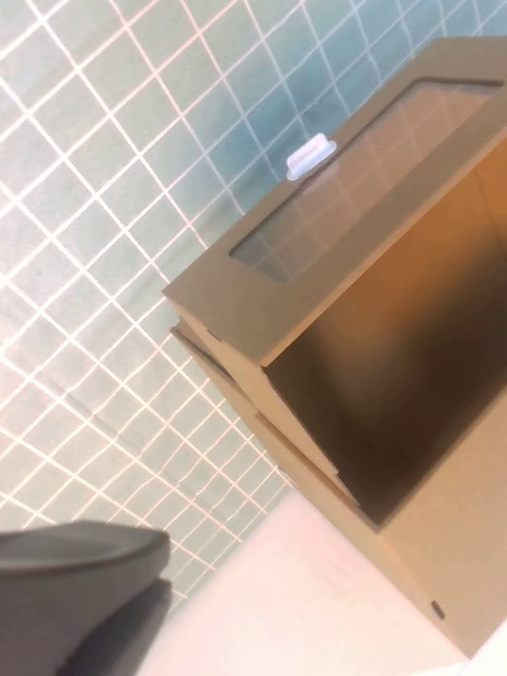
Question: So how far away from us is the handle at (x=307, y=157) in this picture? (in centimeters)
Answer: 42.8 cm

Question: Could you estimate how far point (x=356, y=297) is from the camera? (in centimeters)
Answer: 53.7 cm

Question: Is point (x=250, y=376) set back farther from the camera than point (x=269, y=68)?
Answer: nope

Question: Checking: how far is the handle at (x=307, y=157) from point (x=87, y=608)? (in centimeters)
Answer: 38.1 cm

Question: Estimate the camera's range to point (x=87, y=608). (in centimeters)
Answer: 8.4 cm

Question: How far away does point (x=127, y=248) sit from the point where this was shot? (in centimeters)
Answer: 54.0 cm

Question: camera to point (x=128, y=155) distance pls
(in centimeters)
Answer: 50.4 cm

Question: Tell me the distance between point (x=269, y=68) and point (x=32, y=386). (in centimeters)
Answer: 33.8 cm

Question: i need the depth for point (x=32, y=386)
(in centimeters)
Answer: 54.2 cm

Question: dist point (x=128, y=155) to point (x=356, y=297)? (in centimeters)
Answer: 21.8 cm

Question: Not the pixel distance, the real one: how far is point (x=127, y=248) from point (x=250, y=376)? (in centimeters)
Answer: 22.5 cm

